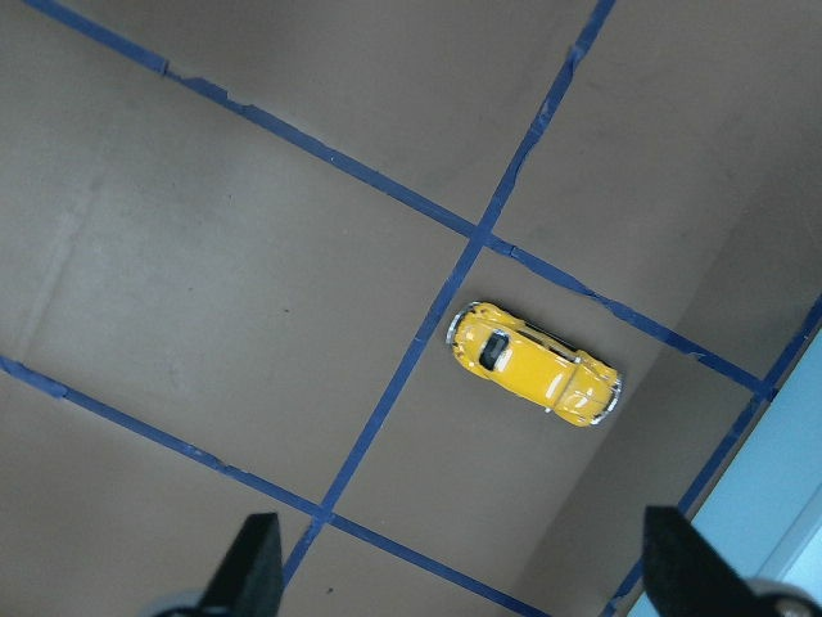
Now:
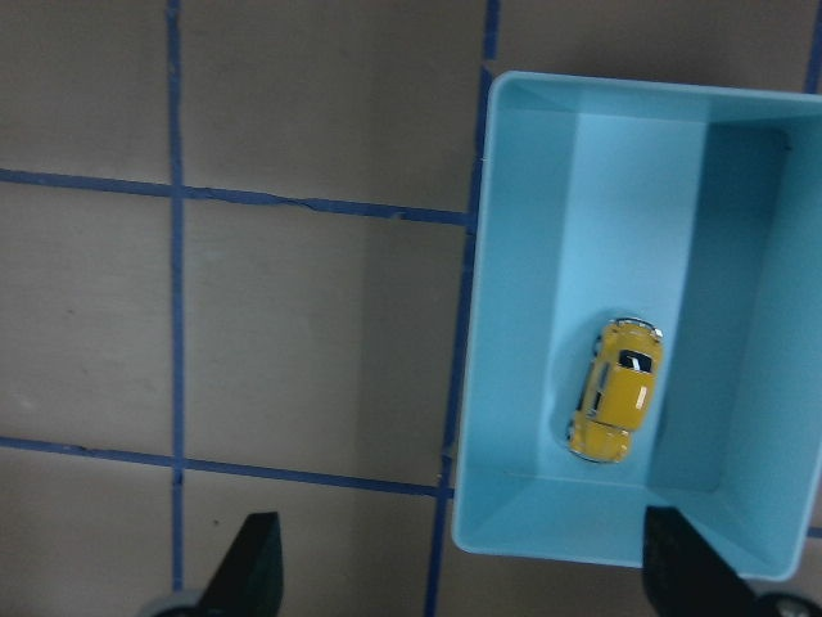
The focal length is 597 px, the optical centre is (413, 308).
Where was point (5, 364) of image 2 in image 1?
[175, 335]
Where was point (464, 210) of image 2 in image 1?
[762, 377]
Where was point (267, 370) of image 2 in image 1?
[476, 456]
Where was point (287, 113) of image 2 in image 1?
[639, 208]
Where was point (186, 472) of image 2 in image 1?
[326, 527]
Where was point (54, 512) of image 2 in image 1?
[144, 517]
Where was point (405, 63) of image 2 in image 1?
[781, 213]
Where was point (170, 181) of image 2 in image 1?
[478, 222]
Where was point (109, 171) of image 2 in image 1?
[416, 181]
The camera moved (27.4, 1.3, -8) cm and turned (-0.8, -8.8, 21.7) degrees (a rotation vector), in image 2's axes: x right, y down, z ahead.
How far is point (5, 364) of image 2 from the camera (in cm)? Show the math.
Match in image 1: (175, 335)
Lens distortion: small
With the camera's turn undone = (175, 335) rotated by (0.8, 8.8, -21.7) degrees = (298, 391)
Parallax in x = 298 - 5 = 293 px
Pixels from centre = 298 - 413 = -115 px
Depth = (focal length · move right - pixels from centre · move ahead) / parallax = (597 · 27.4 - (-115) · (-8)) / 293 = (16357.8 - 920) / 293 = 15437.8 / 293 = 52.7 cm
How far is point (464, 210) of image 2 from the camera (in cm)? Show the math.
Match in image 1: (762, 377)
Lens distortion: small
With the camera's turn undone = (762, 377) rotated by (0.8, 8.8, -21.7) degrees = (896, 209)
Parallax in x = 896 - 464 = 432 px
Pixels from centre = 896 - 413 = 483 px
Depth = (focal length · move right - pixels from centre · move ahead) / parallax = (597 · 27.4 - 483 · (-8)) / 432 = (16357.8 - (-3864)) / 432 = 20221.8 / 432 = 46.8 cm
